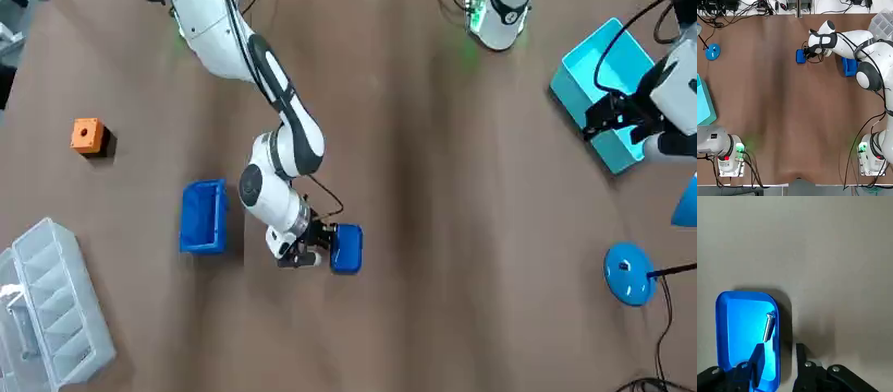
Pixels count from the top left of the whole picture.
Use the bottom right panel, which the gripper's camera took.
Prompt: Guess how far the surface at (735, 276) is from the lens.
Response: I'd say 0.188 m.

Prompt: Has the tray near (736, 331) got more than 0.09 m of space between it and the camera?
Response: yep

Prompt: Estimate depth: the screw near (768, 325).
Response: It's about 0.159 m away.

Prompt: Determine the additional camera distance of the surface at (782, 320) over the surface at (834, 307).
Response: Around 0.023 m deeper.

Prompt: What's the camera's distance to the surface at (761, 295)?
Response: I'd say 0.161 m.

Prompt: distance camera the surface at (809, 256)
Response: Somewhere near 0.148 m.

Prompt: What's the as-the-crow-flies distance from the tray near (736, 331) to the surface at (761, 295)?
Response: About 0.060 m, straight-line.

Prompt: Please tell me the depth of the surface at (845, 381) as seen from the camera.
Response: It's about 0.090 m away.

